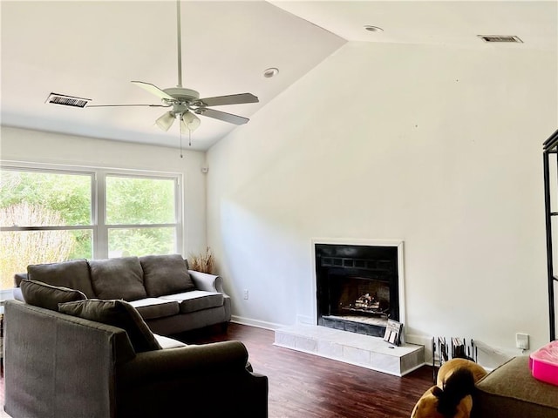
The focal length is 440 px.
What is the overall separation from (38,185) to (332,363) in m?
3.73

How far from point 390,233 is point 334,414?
1.96 metres

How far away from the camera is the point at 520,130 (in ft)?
12.1

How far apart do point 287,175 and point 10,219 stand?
3.09 meters

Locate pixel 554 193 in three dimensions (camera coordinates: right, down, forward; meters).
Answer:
(2.19, -0.12, 3.52)

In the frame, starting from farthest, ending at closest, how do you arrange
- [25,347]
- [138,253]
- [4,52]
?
[138,253] > [4,52] > [25,347]

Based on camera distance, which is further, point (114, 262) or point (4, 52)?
point (114, 262)

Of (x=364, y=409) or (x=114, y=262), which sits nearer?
(x=364, y=409)

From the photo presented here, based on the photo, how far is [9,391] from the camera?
3.00m

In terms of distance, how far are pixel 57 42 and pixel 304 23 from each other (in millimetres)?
2130

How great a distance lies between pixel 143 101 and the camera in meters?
4.72

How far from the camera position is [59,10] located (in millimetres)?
3316

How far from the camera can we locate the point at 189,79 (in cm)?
452

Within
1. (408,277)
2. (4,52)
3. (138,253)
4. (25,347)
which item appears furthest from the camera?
(138,253)

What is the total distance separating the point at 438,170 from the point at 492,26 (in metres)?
1.53

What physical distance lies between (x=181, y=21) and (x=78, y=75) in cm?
111

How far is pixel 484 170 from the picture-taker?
3.86 meters

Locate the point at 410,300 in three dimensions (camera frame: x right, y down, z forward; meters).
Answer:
(1.28, 0.89, 4.32)

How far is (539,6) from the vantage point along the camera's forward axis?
2.25 metres

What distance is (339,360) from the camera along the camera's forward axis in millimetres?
4223

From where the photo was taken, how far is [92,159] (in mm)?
5309

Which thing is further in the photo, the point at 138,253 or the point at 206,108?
the point at 138,253

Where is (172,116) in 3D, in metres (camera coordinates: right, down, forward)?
(-0.78, -0.67, 3.21)
